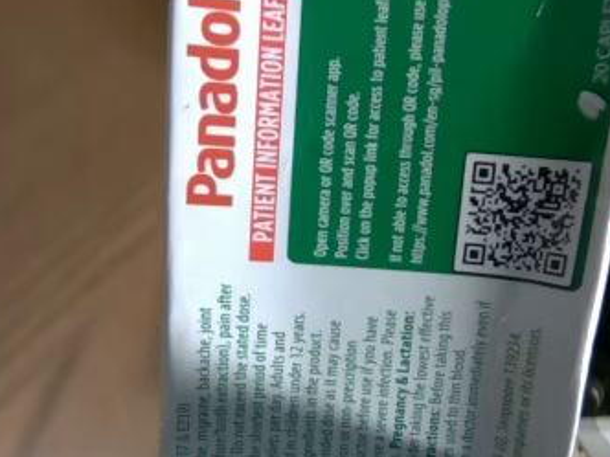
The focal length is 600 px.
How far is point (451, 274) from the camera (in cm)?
6.5
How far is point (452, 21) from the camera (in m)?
0.061
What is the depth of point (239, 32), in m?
0.062
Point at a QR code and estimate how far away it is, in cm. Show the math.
Position in the image: (522, 206)
Opposite edges: (461, 209), (582, 225)
Size in the image = √((582 - 461)² + (225 - 209)²) = 122 px
Real size ≈ 1.3 cm
Distance from the camera = focal length · real size / size in the image = 600 · 1.3 / 122 = 6.4 cm
